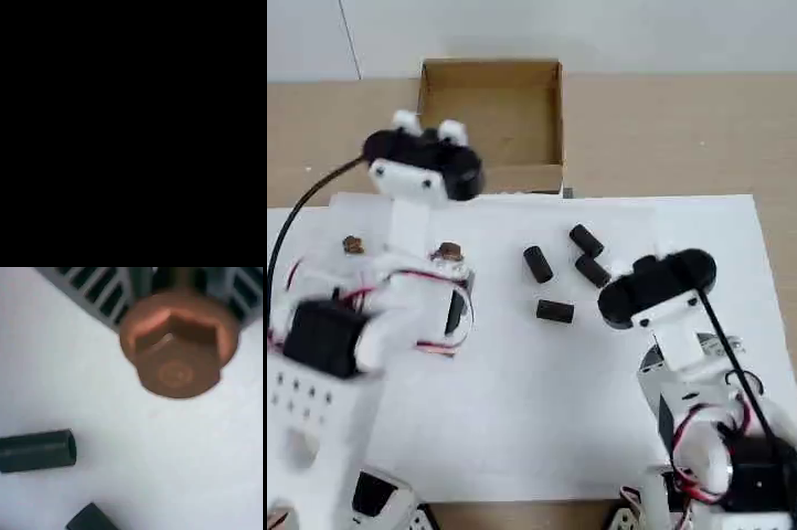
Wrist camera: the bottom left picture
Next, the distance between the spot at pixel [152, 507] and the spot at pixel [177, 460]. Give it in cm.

About 5.3 centimetres, straight-line.

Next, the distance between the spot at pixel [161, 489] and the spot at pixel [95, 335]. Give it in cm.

About 17.0 centimetres, straight-line.

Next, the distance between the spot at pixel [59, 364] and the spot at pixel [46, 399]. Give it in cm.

About 3.9 centimetres, straight-line.

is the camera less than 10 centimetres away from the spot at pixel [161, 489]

no

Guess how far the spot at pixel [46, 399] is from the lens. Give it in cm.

Around 26.7 centimetres.

